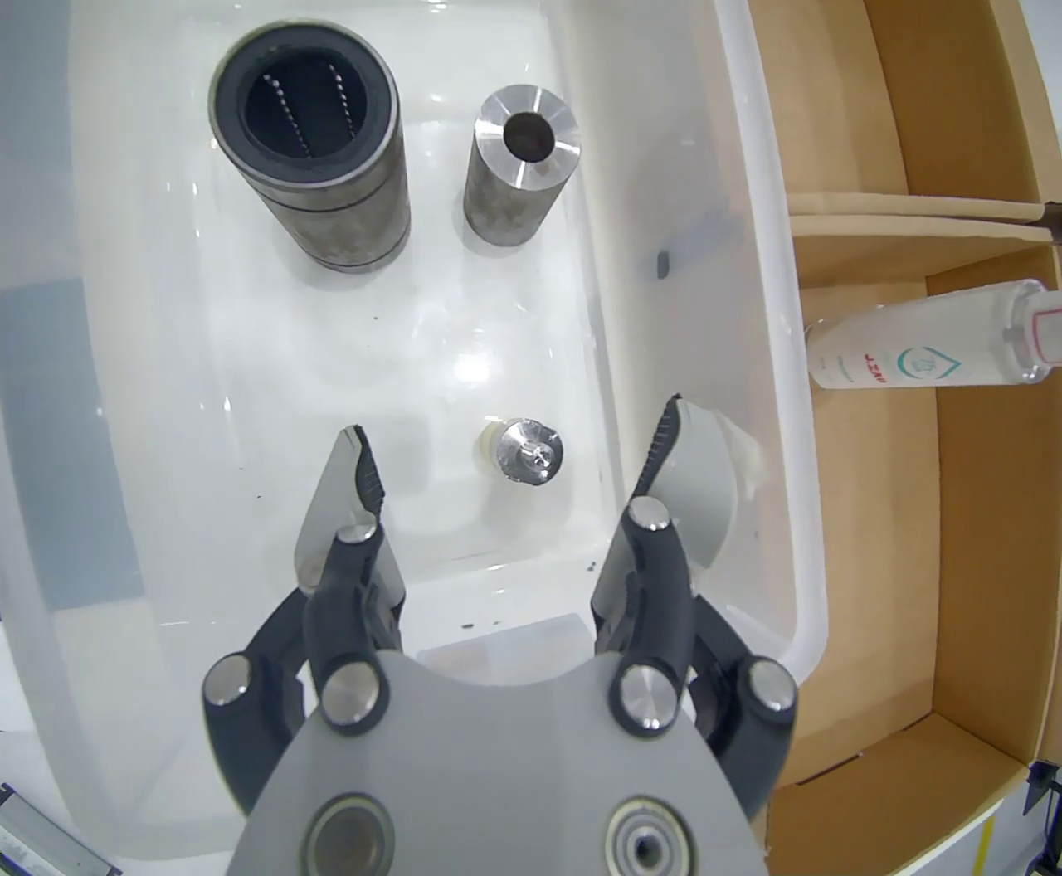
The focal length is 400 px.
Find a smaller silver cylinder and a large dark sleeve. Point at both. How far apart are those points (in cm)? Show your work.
Smaller silver cylinder: at (519, 164), depth ≈ 13.4 cm
Large dark sleeve: at (309, 133), depth ≈ 13.4 cm
Difference in the image plane ≈ 7.5 cm
Depth difference = 13.4 - 13.4 = 0.0 cm
Distance = √(difference in the image plane² + depth difference²) = √(7.5² + 0.0²) = 7.5 cm
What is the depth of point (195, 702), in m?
0.169
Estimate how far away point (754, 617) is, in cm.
12.4
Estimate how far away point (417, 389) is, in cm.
18.1
